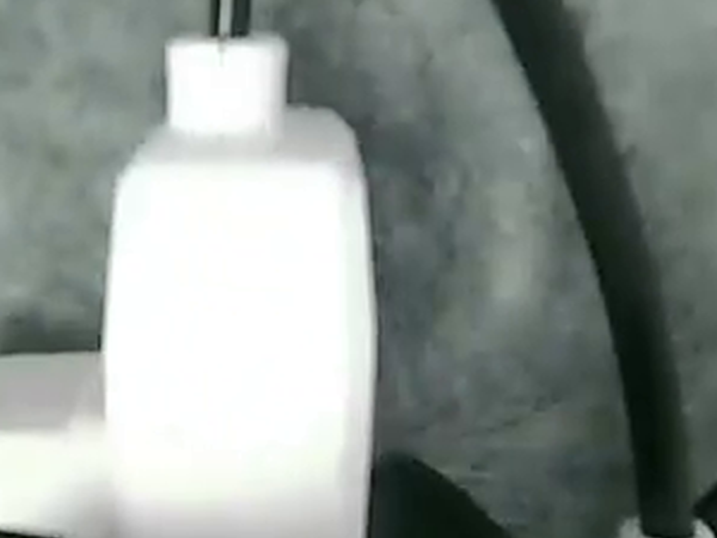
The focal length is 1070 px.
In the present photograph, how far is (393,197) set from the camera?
100 mm

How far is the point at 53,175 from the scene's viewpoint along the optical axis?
9.8cm

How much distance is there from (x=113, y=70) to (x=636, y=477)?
0.063 metres

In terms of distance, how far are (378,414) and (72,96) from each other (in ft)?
0.141

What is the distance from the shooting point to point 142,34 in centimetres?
9.3

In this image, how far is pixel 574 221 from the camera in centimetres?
10.1

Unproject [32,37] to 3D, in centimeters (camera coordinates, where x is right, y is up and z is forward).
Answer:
(-2.8, 2.0, 9.3)

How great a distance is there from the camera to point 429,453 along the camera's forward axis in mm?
111

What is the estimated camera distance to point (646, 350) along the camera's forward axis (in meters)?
0.102

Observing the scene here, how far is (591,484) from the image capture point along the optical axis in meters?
0.112

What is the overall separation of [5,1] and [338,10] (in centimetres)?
2.8

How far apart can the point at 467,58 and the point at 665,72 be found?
0.057 feet

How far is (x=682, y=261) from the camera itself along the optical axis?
0.338ft

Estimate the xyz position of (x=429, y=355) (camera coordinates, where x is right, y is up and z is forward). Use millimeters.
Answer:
(7, -8, 106)

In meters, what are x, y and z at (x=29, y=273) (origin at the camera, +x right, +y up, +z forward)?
(-0.031, 0.000, 0.101)

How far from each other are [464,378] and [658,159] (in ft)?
0.090

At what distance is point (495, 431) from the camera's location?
109 millimetres
